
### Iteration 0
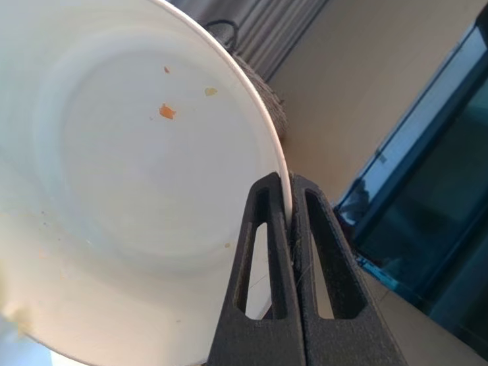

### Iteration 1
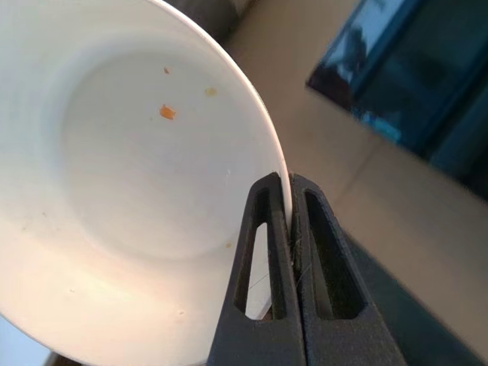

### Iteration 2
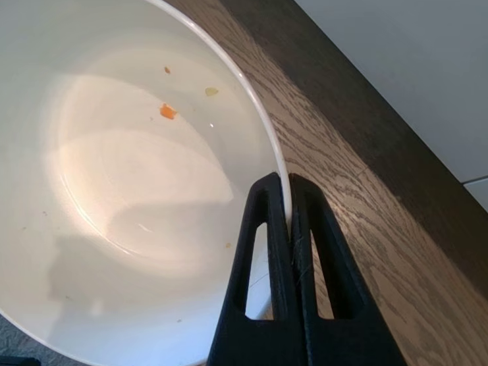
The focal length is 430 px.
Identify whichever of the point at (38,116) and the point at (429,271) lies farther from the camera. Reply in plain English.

My answer is the point at (429,271).

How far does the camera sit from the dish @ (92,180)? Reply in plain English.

I'd estimate 18.5 cm.

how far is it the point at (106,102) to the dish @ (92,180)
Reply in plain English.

Straight line: 3.6 cm.

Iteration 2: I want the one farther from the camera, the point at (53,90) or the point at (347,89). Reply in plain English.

The point at (347,89) is further away.

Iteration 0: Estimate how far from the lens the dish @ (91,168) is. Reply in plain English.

17.9 cm.

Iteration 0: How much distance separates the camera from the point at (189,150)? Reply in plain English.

That's 16.8 cm.

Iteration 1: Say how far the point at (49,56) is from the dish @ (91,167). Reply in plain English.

Best guess: 4.9 cm.

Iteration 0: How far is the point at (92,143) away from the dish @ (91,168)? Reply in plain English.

roughly 1.2 cm

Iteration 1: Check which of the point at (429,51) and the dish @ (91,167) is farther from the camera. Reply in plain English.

The point at (429,51) is further.

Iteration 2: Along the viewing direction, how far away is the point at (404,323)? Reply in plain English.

That's 62.3 cm.

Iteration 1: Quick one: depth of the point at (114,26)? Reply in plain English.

It's about 14.2 cm away.

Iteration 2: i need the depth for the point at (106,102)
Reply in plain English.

Roughly 17.0 cm from the viewpoint.

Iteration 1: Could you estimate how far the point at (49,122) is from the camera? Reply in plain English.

Roughly 17.1 cm.

